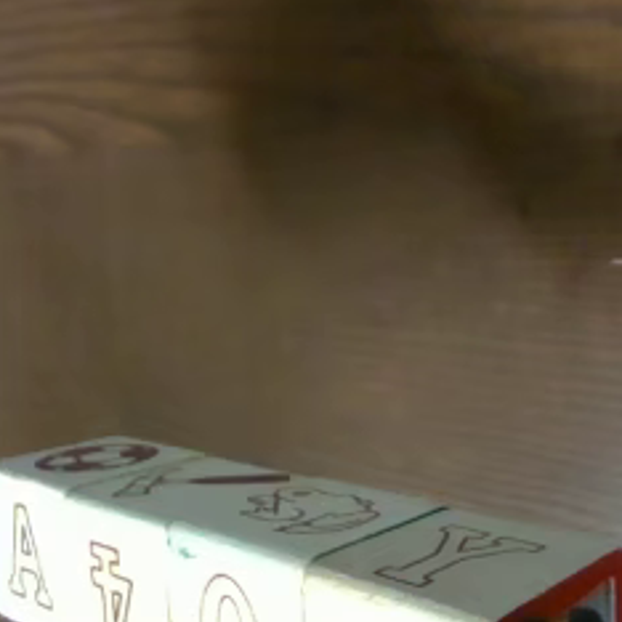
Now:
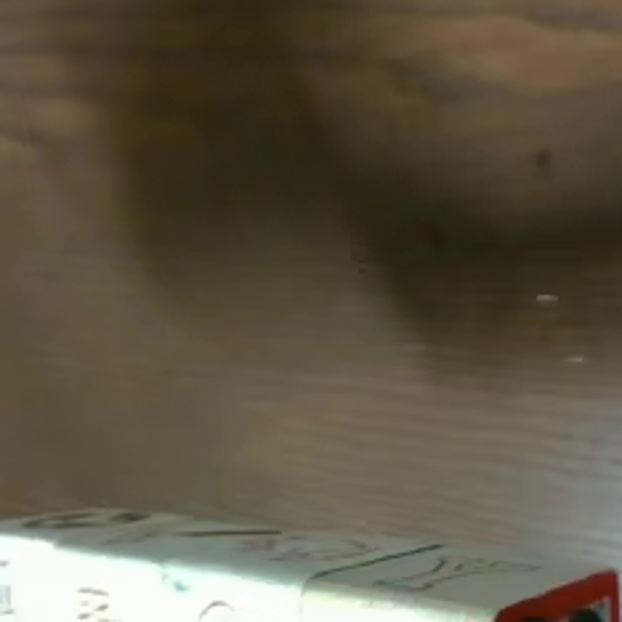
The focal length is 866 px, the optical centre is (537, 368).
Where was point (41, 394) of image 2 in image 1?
[154, 350]
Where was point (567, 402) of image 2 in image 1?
out of view
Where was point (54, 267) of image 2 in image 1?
[173, 236]
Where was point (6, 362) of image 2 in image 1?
[123, 321]
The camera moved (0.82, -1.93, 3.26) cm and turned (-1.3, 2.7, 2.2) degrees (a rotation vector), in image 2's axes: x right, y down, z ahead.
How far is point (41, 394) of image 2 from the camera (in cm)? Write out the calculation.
Match in image 1: (154, 350)
Lens distortion: small
With the camera's turn undone = (154, 350) rotated by (1.3, -2.7, -2.2) degrees = (103, 346)
Shift in x = 103 - 41 = 62 px
Pixels from centre = 103 - 537 = -434 px
Depth = (focal length * move right - pixels from centre * move ahead) / shift = (866 * 0.82 - (-434) * 3.26) / 62 = (710.12 - (-1414.84)) / 62 = 2124.96 / 62 = 34.3 cm
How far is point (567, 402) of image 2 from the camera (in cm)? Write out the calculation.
Match in image 1: out of view, so can't triangulate
Estimated depth: about 22.0 cm
